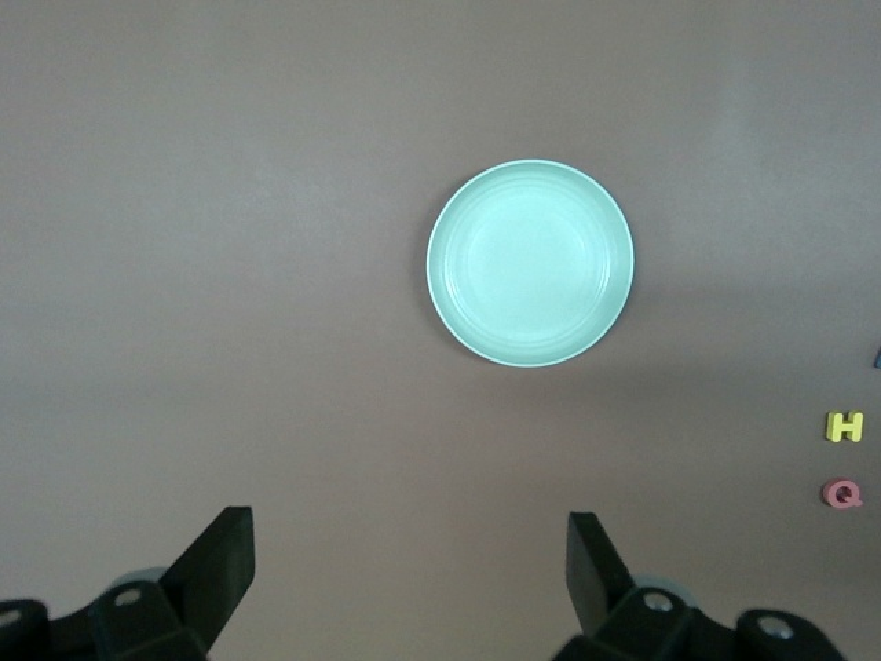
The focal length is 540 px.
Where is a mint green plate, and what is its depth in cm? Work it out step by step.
Location: (530, 247)
Edge pixels: (529, 160), (529, 366)
Size in pixels = 366 - 160 = 206 px
Real size ~ 19.9 cm
Distance from the camera = focal length * real size / size in pixels = 540 * 19.9 / 206 = 52.2 cm
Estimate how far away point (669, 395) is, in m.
0.559
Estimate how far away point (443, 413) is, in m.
0.568
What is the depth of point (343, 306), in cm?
55.2
